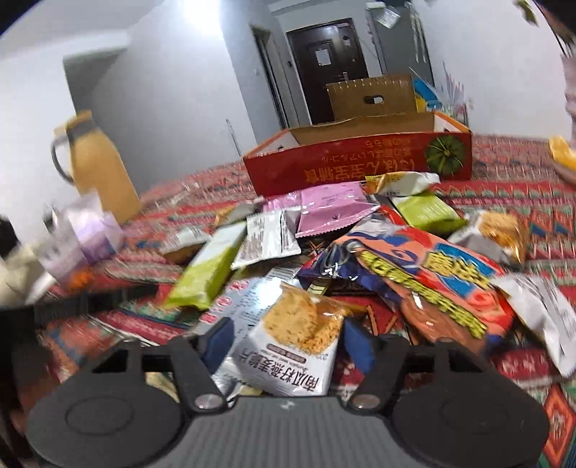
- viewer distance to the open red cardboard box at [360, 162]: 33.9cm
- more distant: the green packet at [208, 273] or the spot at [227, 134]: the spot at [227, 134]
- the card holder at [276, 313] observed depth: not in the image
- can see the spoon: no
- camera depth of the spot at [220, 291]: 23.8cm
